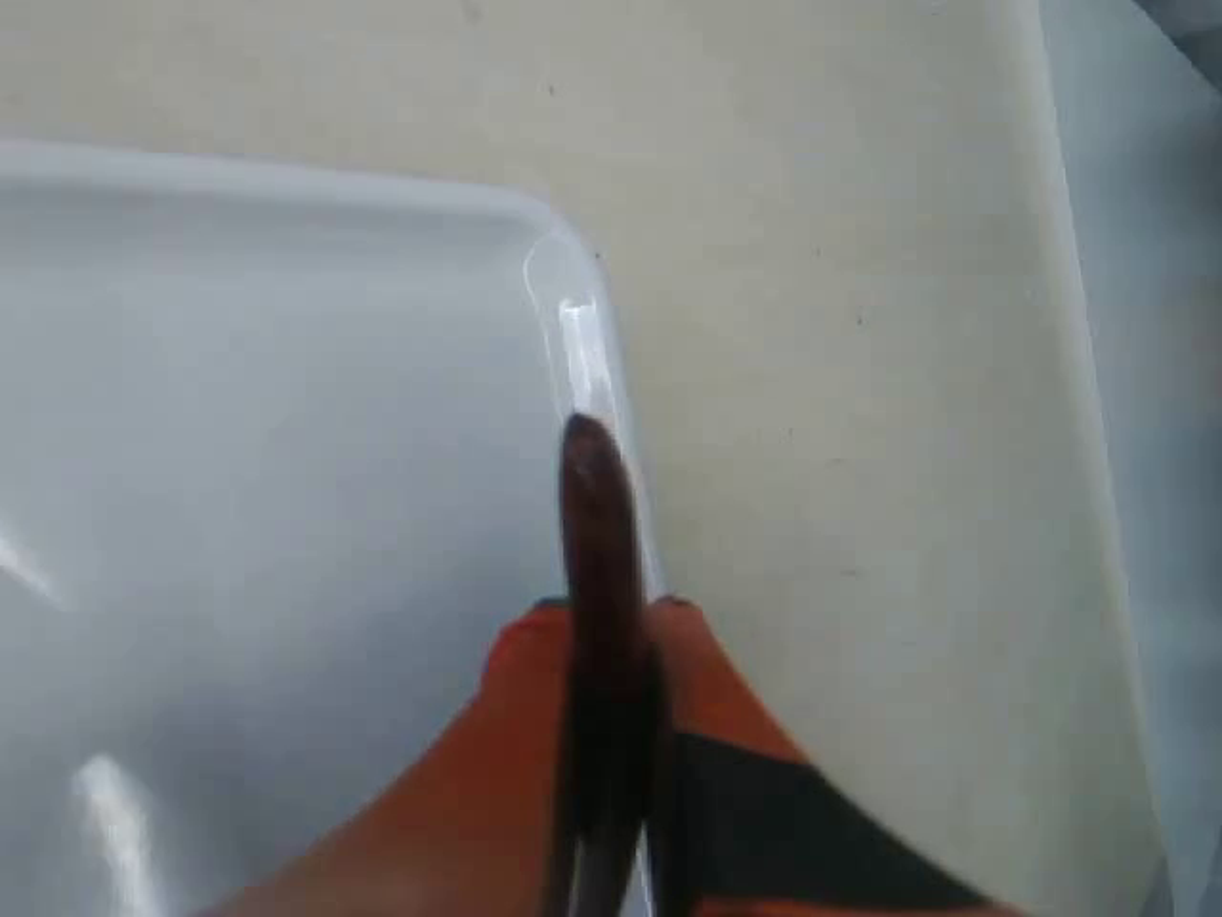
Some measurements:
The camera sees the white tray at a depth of 17 centimeters.
